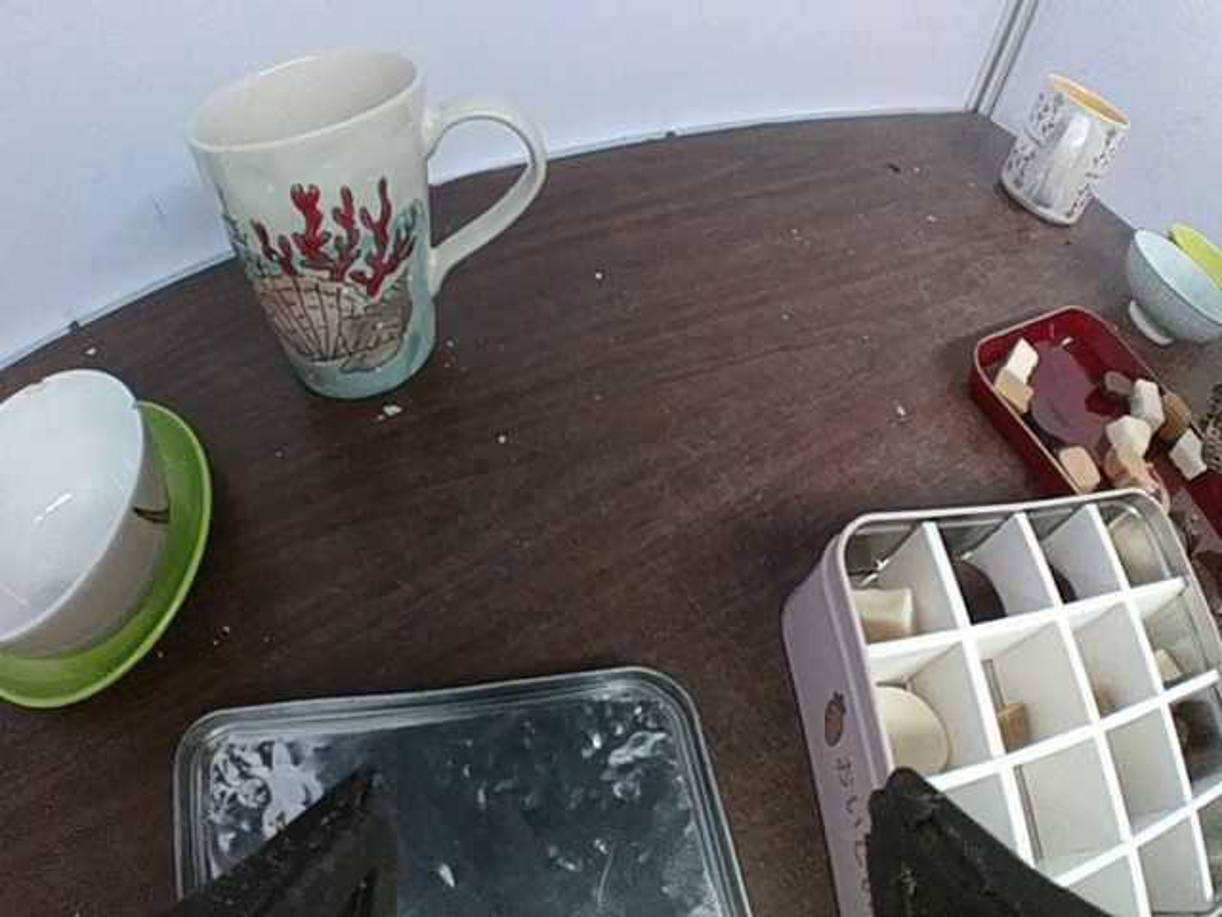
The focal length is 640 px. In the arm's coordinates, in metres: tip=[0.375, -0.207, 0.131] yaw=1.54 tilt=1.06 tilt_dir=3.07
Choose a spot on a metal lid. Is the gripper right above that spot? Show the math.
Metal lid: at (478, 805)
Spot straight below the gripper: (602, 847)
Offset right in the image: about -0.041 m
Offset up in the image: about 0.012 m
Image right, in the arm's axes = (cos(yaw), sin(yaw)) = (cos(1.54), sin(1.54)) = (0.031, 1.000)
Image up, in the arm's axes = (-sin(yaw), cos(yaw)) = (-1.000, 0.031)
Move = offset right * image right + offset up * image up = -0.041 * (0.031, 1.000) + 0.012 * (-1.000, 0.031) = (-0.013, -0.041) m
New position = tip + move = (0.375, -0.207) + (-0.013, -0.041) = (0.362, -0.248) m
Length of the move = sqrt((-0.013)^2 + (-0.041)^2) = 0.043 m
Lined up (within 0.02 m)? 0.043 >= 0.02, so no
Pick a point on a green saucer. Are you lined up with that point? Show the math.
Green saucer: at (184, 526)
Spot straight below the gripper: (602, 847)
Offset right in the image: about -0.177 m
Offset up in the image: about 0.100 m
Image right, in the arm's axes = (cos(yaw), sin(yaw)) = (cos(1.54), sin(1.54)) = (0.031, 1.000)
Image up, in the arm's axes = (-sin(yaw), cos(yaw)) = (-1.000, 0.031)
Move = offset right * image right + offset up * image up = -0.177 * (0.031, 1.000) + 0.100 * (-1.000, 0.031) = (-0.105, -0.174) m
New position = tip + move = (0.375, -0.207) + (-0.105, -0.174) = (0.270, -0.381) m
Length of the move = sqrt((-0.105)^2 + (-0.174)^2) = 0.203 m
Lined up (within 0.02 m)? 0.203 >= 0.02, so no
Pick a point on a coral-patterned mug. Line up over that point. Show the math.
Coral-patterned mug: at (335, 211)
Spot straight below the gripper: (602, 847)
Offset right in the image: about -0.104 m
Offset up in the image: about 0.176 m
Image right, in the arm's axes = (cos(yaw), sin(yaw)) = (cos(1.54), sin(1.54)) = (0.031, 1.000)
Image up, in the arm's axes = (-sin(yaw), cos(yaw)) = (-1.000, 0.031)
Move = offset right * image right + offset up * image up = -0.104 * (0.031, 1.000) + 0.176 * (-1.000, 0.031) = (-0.179, -0.099) m
New position = tip + move = (0.375, -0.207) + (-0.179, -0.099) = (0.196, -0.306) m
Length of the move = sqrt((-0.179)^2 + (-0.099)^2) = 0.205 m
Lined up to begin with (within 0.02 m)? 0.205 >= 0.02, so no
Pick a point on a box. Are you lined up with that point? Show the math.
Box: at (825, 669)
Spot straight below the gripper: (602, 847)
Offset right in the image: about 0.071 m
Offset up in the image: about 0.055 m
Image right, in the arm's axes = (cos(yaw), sin(yaw)) = (cos(1.54), sin(1.54)) = (0.031, 1.000)
Image up, in the arm's axes = (-sin(yaw), cos(yaw)) = (-1.000, 0.031)
Move = offset right * image right + offset up * image up = 0.071 * (0.031, 1.000) + 0.055 * (-1.000, 0.031) = (-0.053, 0.073) m
New position = tip + move = (0.375, -0.207) + (-0.053, 0.073) = (0.322, -0.134) m
Length of the move = sqrt((-0.053)^2 + 0.073^2) = 0.090 m
Lined up (within 0.02 m)? 0.090 >= 0.02, so no
